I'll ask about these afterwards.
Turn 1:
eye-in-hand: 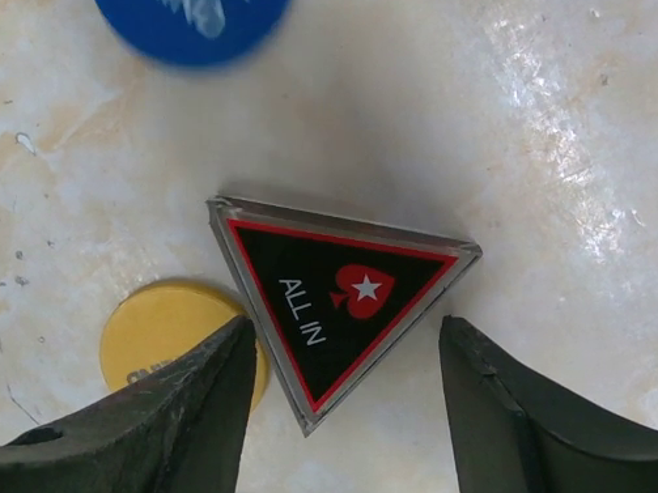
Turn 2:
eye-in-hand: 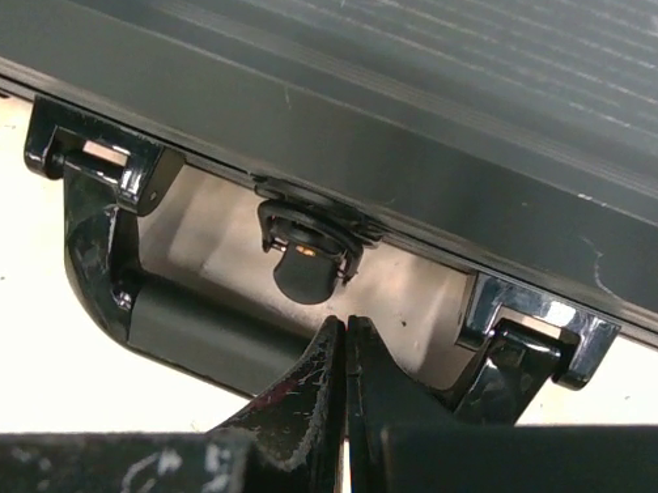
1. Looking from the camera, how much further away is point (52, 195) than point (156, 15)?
About 10.3 cm
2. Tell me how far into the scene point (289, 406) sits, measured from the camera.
About 8.7 cm
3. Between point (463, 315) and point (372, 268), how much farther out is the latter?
About 4.4 cm
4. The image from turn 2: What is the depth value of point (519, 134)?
About 8.5 cm
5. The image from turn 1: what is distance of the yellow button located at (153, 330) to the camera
About 16.0 cm
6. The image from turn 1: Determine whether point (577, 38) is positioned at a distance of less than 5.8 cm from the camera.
No
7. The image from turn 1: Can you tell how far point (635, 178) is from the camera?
About 13.5 cm
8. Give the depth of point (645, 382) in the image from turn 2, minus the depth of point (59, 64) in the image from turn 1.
2.7 cm
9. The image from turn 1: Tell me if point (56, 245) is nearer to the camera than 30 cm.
Yes
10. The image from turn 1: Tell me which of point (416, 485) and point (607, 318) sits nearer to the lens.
Point (607, 318)
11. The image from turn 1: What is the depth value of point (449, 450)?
About 16.3 cm
